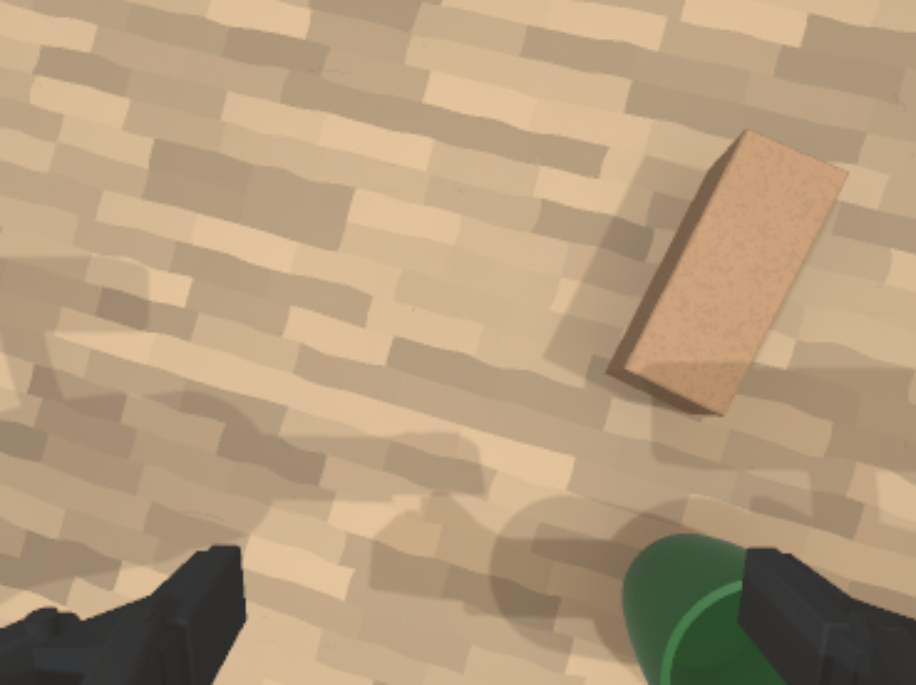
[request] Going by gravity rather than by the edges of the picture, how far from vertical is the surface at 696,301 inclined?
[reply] 90 deg
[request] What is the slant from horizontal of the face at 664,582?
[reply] 88 deg
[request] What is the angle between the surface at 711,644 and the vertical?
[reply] 90 deg
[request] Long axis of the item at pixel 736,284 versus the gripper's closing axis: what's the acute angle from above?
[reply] 63 deg
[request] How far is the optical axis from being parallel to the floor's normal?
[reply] 7 deg
